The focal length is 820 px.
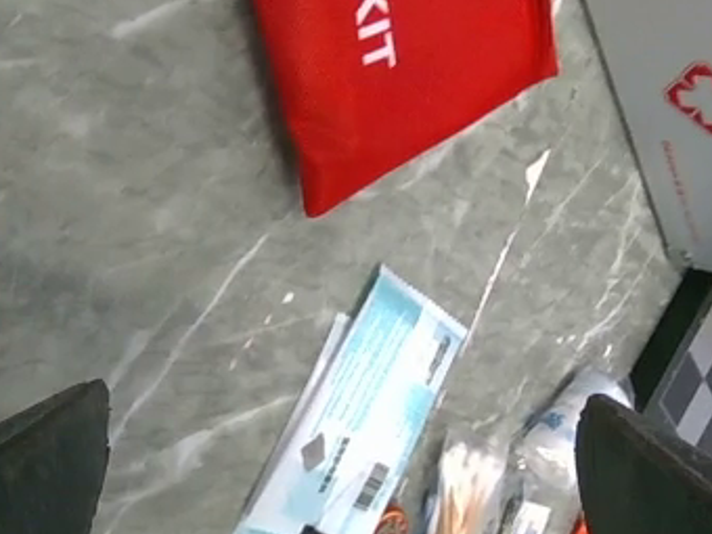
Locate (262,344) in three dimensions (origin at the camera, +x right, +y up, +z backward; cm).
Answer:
(-3.1, -2.6, -27.6)

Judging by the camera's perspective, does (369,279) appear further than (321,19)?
Yes

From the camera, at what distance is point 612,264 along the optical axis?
41.7 centimetres

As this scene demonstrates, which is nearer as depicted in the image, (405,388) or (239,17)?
(239,17)

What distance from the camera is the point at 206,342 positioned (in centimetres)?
26.1

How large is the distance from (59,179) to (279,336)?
93 millimetres

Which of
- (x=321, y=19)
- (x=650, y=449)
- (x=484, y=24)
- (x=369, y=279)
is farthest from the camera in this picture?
(x=369, y=279)

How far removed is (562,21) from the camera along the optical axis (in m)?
0.345

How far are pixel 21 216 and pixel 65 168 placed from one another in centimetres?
1.7

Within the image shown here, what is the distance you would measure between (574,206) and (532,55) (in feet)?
0.330

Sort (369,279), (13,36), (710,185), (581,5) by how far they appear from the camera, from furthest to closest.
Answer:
(710,185)
(581,5)
(369,279)
(13,36)

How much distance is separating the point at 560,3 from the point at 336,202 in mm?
148

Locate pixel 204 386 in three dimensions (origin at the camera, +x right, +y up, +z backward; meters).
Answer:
(-0.049, -0.039, -0.264)

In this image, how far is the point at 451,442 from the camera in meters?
0.343

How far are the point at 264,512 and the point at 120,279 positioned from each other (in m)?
0.102

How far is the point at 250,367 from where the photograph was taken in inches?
10.83

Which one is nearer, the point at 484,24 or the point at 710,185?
the point at 484,24

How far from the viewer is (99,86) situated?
0.220m

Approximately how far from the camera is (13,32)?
20.3 cm

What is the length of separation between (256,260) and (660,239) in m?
0.267

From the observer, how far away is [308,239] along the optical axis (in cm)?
28.0

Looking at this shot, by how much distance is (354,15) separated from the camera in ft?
0.788

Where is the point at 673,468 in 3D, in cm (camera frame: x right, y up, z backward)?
(4.0, -2.5, -10.1)
